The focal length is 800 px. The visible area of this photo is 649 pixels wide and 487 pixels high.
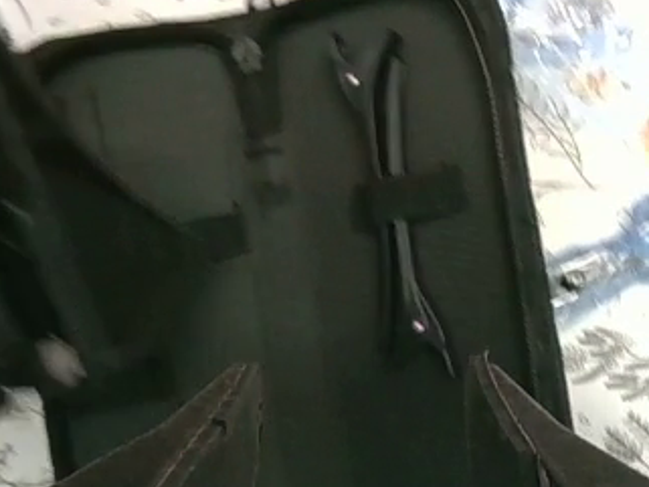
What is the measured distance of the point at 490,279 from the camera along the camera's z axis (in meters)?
0.274

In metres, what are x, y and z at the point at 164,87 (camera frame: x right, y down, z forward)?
(-0.061, -0.060, 0.312)

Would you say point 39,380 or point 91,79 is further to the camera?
point 91,79

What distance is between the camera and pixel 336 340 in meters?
0.300

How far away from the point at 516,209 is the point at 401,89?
6.1 cm

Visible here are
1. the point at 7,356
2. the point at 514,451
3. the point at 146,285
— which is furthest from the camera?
the point at 146,285

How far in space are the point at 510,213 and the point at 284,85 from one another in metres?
0.100

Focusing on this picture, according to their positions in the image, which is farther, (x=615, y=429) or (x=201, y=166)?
(x=201, y=166)

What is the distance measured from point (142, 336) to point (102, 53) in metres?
0.133

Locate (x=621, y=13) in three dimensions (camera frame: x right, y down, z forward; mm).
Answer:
(110, -85, 291)

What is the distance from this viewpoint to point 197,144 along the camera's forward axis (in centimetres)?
31.0

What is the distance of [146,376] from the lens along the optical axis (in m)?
0.302

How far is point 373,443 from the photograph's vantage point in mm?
293

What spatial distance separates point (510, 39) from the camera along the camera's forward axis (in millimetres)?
274

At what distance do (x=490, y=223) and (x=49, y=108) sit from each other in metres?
0.146

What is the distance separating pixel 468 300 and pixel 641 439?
0.083 m

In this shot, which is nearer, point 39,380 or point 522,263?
point 39,380

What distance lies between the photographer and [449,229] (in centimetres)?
28.0

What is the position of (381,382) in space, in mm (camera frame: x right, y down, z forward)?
(21, 52, 293)

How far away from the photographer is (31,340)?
19.1 cm

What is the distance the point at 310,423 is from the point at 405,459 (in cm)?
3.8

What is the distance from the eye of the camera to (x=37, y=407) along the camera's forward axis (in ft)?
1.067

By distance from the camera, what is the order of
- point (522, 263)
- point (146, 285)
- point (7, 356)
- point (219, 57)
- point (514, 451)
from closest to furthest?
point (514, 451) < point (7, 356) < point (146, 285) < point (522, 263) < point (219, 57)
